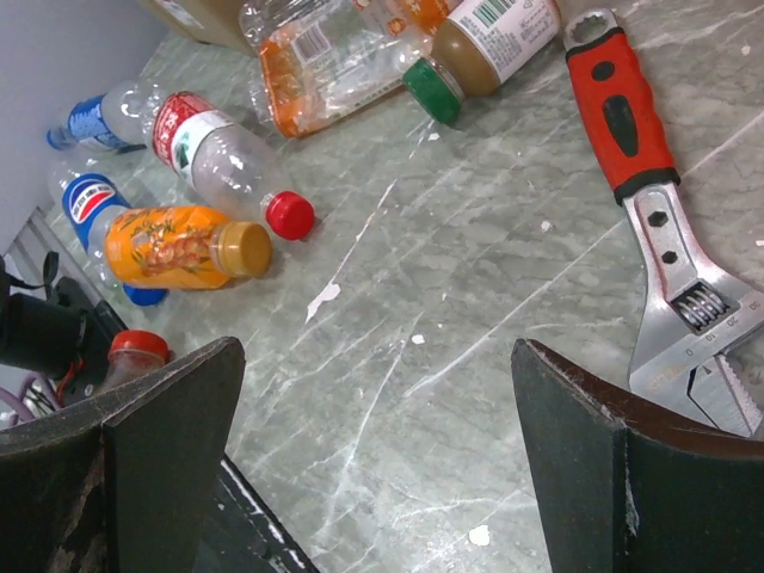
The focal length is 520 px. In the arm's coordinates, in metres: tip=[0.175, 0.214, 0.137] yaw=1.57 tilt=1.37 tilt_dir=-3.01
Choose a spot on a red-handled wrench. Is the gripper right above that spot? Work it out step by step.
Red-handled wrench: at (706, 310)
Going straight down, the gripper lands at: (529, 425)
Offset right in the picture ~ 0.084 m
Offset up in the picture ~ 0.036 m
Picture right, in the arm's axes = (cos(yaw), sin(yaw)) = (cos(1.57), sin(1.57)) = (0.001, 1.000)
Picture up, in the arm's axes = (-sin(yaw), cos(yaw)) = (-1.000, 0.001)
Move = offset right * picture right + offset up * picture up = 0.084 * (0.001, 1.000) + 0.036 * (-1.000, 0.001) = (-0.036, 0.084) m
Target = tip + move = (0.175, 0.214) + (-0.036, 0.084) = (0.139, 0.298) m
Distance to move = sqrt((-0.036)**2 + 0.084**2) = 0.091 m
Lined up (within 0.02 m)? 0.091 >= 0.02, so no
